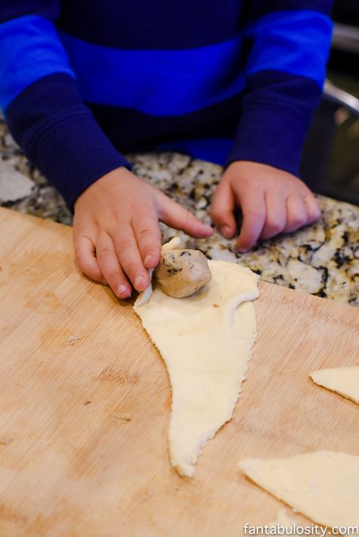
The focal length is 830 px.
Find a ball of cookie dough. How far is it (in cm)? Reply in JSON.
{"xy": [182, 272], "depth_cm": 52.1}
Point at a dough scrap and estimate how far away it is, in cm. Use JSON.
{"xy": [202, 354], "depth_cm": 50.4}
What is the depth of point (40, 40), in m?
0.611
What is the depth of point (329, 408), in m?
0.485
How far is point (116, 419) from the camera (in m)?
0.477
